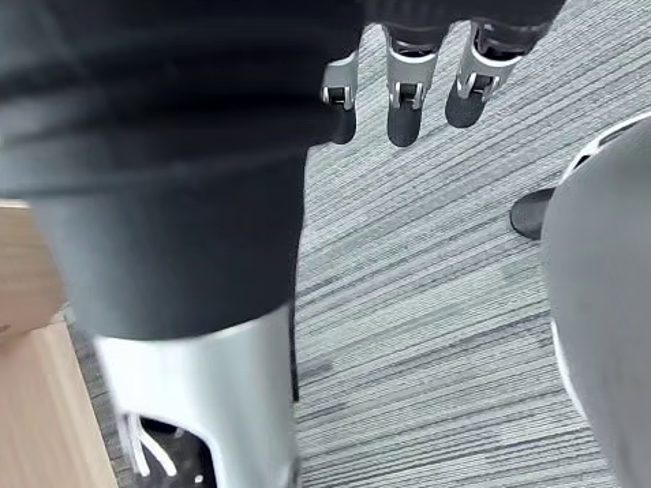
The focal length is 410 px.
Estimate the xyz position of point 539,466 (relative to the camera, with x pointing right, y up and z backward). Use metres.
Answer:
(0.295, -0.307, -0.560)

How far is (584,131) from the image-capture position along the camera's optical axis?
51.1cm

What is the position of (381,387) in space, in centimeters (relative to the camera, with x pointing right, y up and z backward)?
(9.0, -23.2, -66.5)

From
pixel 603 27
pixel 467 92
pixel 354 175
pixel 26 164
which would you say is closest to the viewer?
pixel 26 164

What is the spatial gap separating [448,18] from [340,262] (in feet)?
1.992

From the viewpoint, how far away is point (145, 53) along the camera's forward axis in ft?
0.161

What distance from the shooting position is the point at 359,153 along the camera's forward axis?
2.139ft

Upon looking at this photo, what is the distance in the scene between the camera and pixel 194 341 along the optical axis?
0.063m

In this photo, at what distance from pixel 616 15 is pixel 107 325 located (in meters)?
0.643

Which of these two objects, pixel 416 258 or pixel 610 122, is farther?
pixel 416 258

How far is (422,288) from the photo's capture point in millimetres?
623

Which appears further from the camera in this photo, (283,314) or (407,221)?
(407,221)

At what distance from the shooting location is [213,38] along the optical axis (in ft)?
0.165

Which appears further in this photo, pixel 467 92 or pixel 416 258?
pixel 416 258

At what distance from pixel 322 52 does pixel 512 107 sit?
0.571m

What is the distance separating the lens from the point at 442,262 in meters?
0.605

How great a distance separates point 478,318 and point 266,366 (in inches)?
22.57

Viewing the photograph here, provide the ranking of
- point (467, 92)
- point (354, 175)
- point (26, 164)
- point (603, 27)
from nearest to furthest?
point (26, 164) < point (467, 92) < point (603, 27) < point (354, 175)

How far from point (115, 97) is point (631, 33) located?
62.9cm

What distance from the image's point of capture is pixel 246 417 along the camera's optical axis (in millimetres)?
69

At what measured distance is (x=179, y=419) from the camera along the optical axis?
0.066 meters

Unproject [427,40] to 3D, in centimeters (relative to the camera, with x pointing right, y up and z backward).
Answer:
(3.4, 6.9, -13.6)
